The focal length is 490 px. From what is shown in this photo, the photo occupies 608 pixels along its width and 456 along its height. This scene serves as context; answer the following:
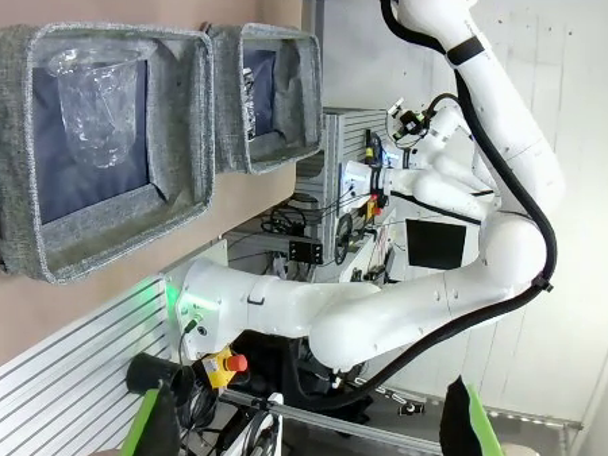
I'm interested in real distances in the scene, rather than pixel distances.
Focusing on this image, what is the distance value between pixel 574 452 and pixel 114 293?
3.98 meters

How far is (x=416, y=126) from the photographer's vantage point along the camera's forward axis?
1.73 meters

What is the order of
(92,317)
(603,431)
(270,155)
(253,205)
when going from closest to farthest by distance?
(92,317) → (270,155) → (253,205) → (603,431)

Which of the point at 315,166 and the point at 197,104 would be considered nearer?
the point at 197,104

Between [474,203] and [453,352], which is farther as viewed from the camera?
[453,352]

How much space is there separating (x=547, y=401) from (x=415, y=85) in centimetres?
270.8

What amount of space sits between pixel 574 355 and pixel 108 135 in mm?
3848

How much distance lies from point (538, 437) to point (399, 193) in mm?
2748

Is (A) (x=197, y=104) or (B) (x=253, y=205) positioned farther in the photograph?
(B) (x=253, y=205)

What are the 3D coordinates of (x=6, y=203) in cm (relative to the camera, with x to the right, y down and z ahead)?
(-24.7, -2.5, 35.7)

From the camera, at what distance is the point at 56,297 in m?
0.48

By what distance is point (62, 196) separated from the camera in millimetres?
463

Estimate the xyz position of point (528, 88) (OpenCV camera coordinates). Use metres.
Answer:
(1.573, -1.000, 3.110)

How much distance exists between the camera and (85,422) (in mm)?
729

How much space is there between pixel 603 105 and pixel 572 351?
1868mm

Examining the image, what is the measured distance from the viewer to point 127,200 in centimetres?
56.4

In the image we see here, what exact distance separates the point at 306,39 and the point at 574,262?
124.54 inches

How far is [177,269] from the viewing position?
93.5cm

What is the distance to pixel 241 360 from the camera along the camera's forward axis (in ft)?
3.53

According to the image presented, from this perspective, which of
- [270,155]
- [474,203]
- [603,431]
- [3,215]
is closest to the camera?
[3,215]

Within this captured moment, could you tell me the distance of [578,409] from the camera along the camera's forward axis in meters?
3.42

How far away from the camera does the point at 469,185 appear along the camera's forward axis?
2.12 metres

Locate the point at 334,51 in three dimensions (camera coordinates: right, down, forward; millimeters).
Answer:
(235, -1332, 3543)
